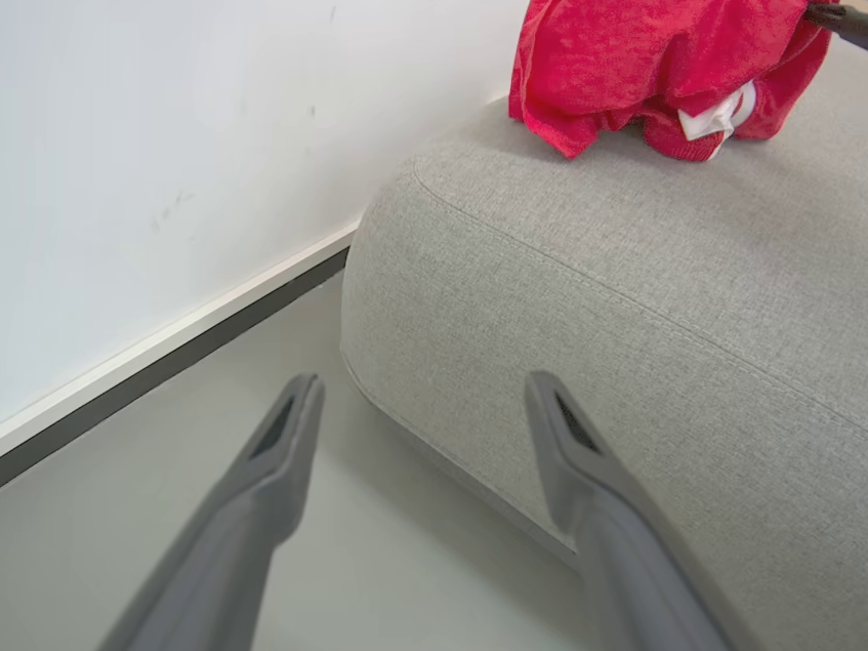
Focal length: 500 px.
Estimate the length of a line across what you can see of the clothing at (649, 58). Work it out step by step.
True size ≈ 21.8 cm
Edges: (515, 58), (823, 58)
Size in pixels = 823 - 515 = 308 px
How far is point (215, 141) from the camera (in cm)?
50.0
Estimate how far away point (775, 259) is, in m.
0.32
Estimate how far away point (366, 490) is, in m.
0.56
